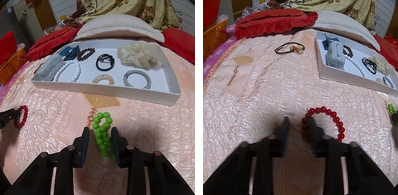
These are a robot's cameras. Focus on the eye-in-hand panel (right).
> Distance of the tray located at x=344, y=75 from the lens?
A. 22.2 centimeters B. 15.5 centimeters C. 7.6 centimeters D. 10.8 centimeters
B
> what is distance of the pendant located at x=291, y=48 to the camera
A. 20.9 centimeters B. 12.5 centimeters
A
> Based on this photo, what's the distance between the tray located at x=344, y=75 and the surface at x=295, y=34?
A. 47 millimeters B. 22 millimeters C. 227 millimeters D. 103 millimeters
C
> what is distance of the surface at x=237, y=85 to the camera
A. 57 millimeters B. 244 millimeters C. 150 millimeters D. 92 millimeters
C
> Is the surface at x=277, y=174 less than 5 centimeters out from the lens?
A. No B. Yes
A
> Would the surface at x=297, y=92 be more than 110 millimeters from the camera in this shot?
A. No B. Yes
B
